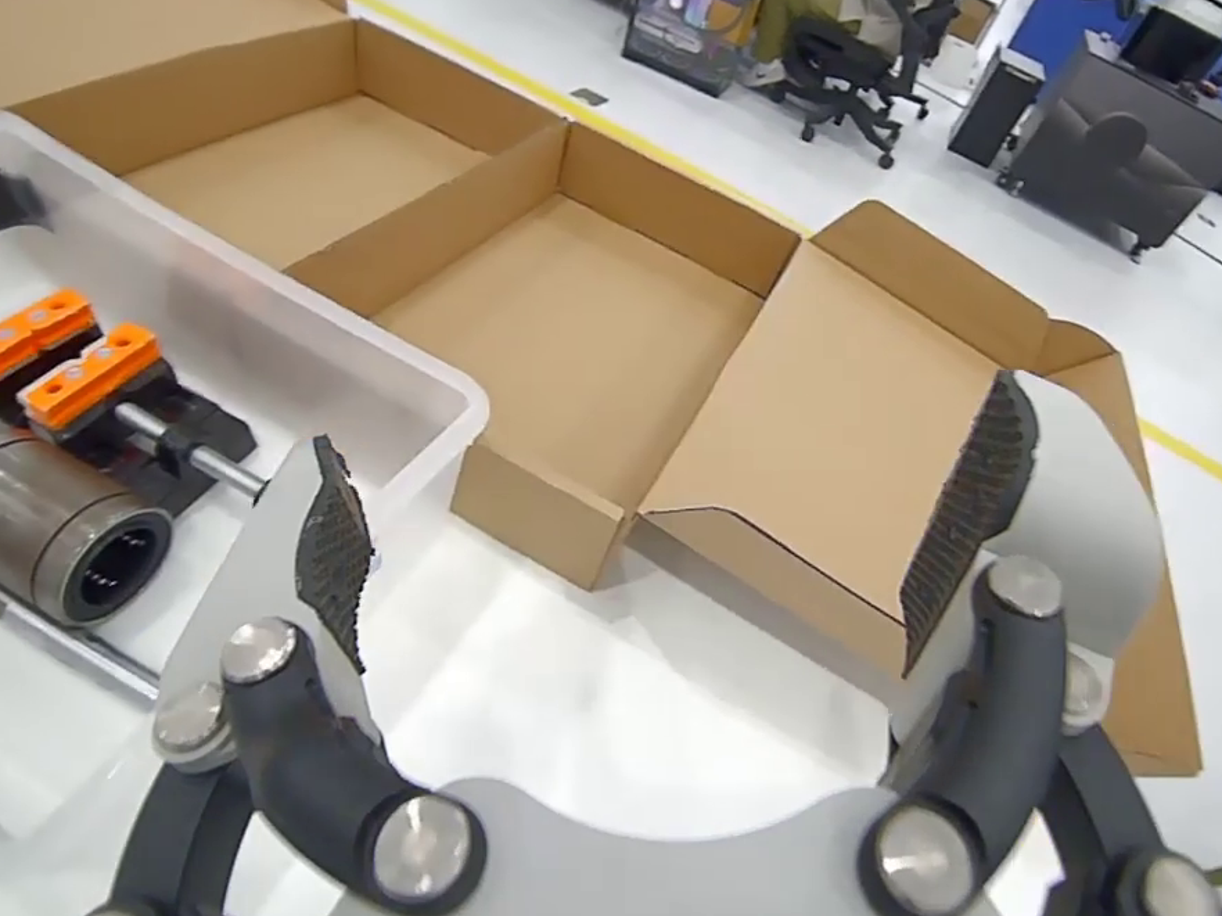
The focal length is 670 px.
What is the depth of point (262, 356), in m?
0.32
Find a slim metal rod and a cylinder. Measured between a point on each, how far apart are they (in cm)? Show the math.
Slim metal rod: at (76, 652), depth ≈ 25.2 cm
Cylinder: at (21, 509), depth ≈ 23.6 cm
Difference in the image plane ≈ 5.9 cm
Depth difference = 25.2 - 23.6 = 1.6 cm
Total distance = sqrt(difference in the image plane^2 + depth difference^2) = sqrt(5.9^2 + 1.6^2) = 6.1 cm
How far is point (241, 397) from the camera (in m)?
0.34
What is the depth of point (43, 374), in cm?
29.1
